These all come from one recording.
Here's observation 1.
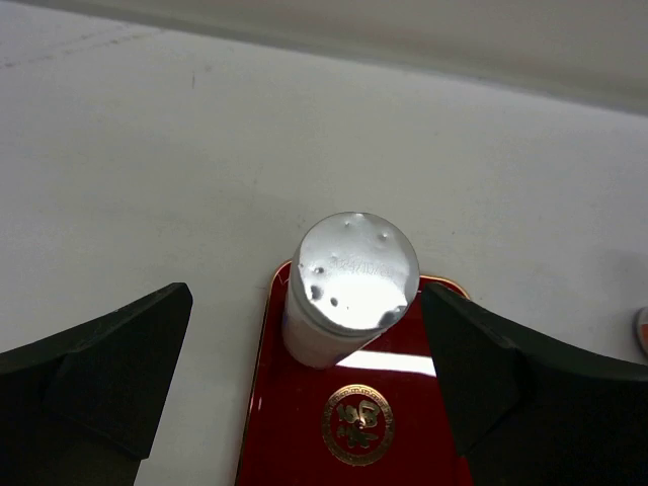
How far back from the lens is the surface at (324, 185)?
36.7cm

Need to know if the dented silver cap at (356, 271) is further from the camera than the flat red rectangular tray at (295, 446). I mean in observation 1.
no

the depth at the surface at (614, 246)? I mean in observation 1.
38.2cm

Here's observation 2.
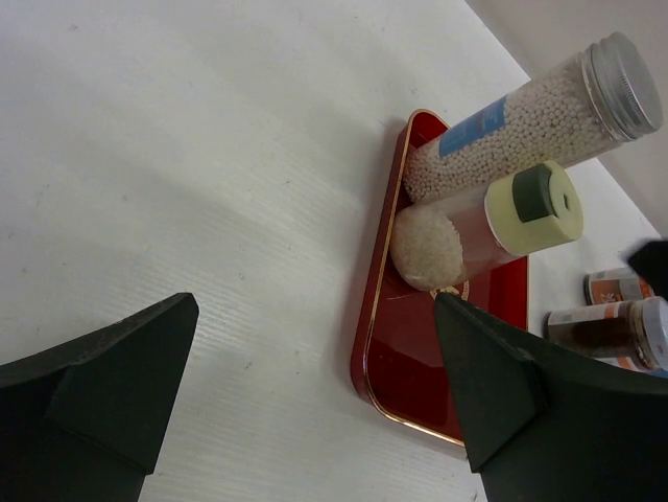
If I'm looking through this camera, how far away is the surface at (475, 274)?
26.9cm

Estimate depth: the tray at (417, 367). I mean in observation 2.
27.2cm

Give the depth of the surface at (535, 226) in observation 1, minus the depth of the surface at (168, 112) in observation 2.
16.7cm

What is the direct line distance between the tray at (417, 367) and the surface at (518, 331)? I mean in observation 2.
17.9cm

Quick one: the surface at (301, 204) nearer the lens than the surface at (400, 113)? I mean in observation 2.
yes

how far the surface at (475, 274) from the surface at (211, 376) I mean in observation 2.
17.7cm

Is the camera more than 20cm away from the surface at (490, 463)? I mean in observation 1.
no

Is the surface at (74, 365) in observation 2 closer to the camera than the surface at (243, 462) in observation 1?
yes

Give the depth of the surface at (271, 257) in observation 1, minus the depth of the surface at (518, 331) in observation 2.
23.2cm

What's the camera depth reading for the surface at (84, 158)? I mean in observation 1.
34.9cm

